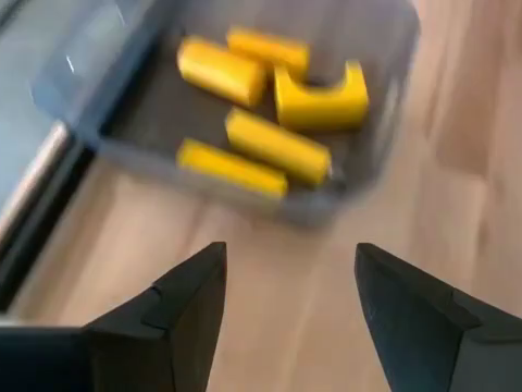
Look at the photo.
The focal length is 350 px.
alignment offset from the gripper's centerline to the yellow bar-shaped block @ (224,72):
Left by 4.0 cm, up by 5.5 cm.
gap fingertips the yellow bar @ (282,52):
19.2 cm.
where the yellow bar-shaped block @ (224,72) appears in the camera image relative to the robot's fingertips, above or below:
Above.
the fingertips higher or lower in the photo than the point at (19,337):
Higher.
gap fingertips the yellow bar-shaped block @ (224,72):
18.6 cm.
